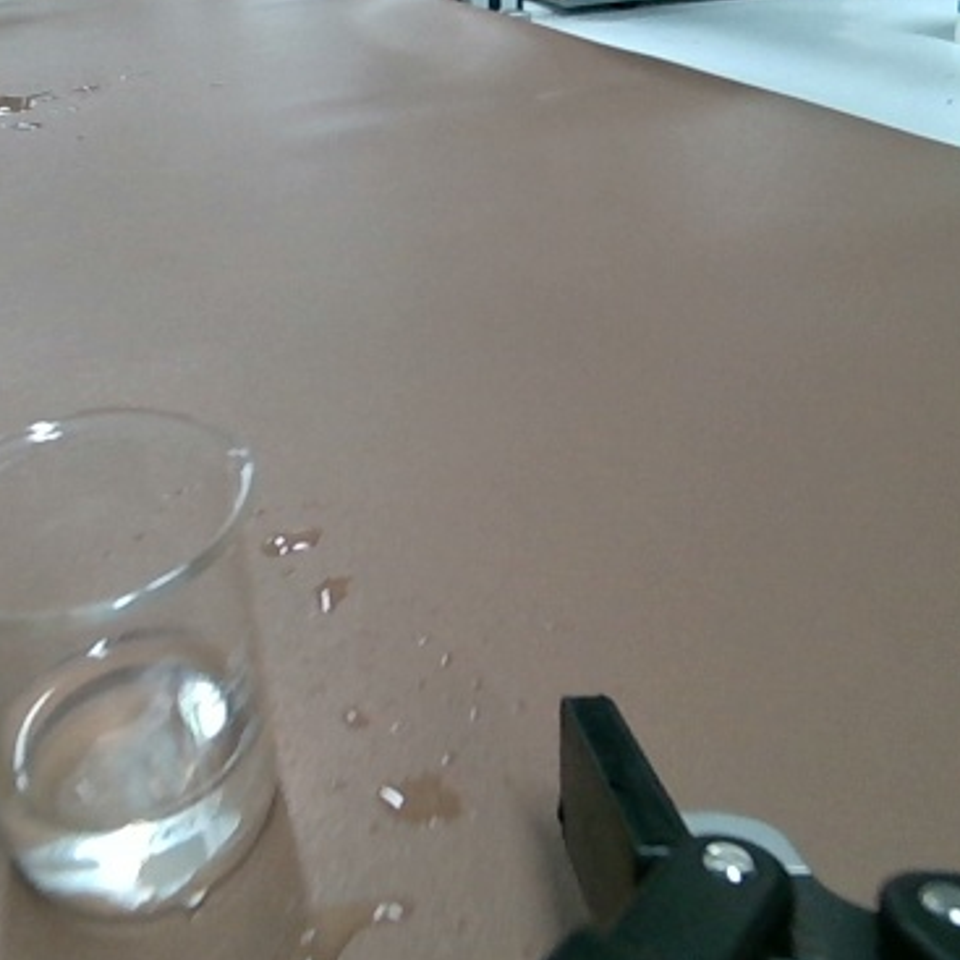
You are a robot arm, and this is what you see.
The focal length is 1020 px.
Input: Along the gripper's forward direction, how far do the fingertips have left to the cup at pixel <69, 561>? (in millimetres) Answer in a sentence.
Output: In the pointing direction, the distance still to close between the jaws and the cup at pixel <69, 561> is 60 mm.
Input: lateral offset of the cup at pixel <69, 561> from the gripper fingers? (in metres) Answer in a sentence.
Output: Measured sideways from the fingers, the position of the cup at pixel <69, 561> is 0.047 m left.
